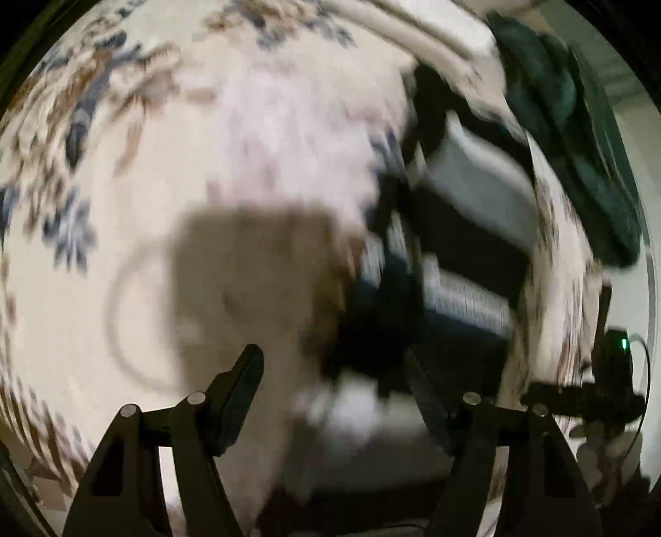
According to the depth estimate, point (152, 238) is 11 centimetres from the camera.
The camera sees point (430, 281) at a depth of 17 centimetres.
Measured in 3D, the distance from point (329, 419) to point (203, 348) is 9 centimetres.
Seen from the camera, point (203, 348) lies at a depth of 12 centimetres.
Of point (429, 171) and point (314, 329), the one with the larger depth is point (429, 171).
